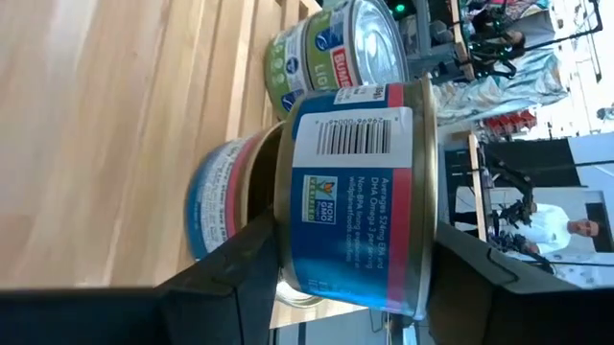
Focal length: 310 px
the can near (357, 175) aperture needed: 4.4 cm
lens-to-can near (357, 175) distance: 8.3 cm
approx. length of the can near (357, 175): 6.7 cm
